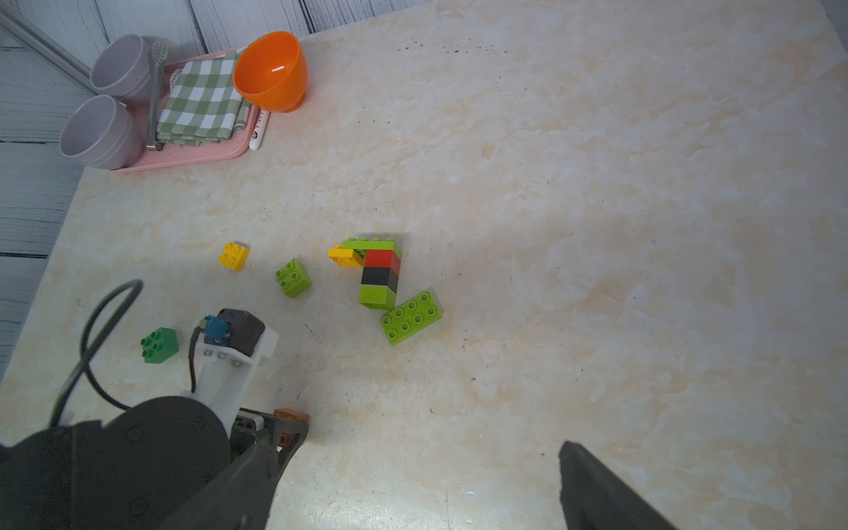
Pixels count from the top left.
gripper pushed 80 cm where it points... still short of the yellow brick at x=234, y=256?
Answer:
No
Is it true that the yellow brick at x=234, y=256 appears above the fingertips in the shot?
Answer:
Yes.
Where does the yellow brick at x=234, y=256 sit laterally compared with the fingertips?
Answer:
Roughly 253 mm left for the yellow brick at x=234, y=256.
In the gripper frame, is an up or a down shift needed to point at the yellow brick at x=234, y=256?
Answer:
To aim directly at the yellow brick at x=234, y=256, the end effector must shift, in its own frame, down.
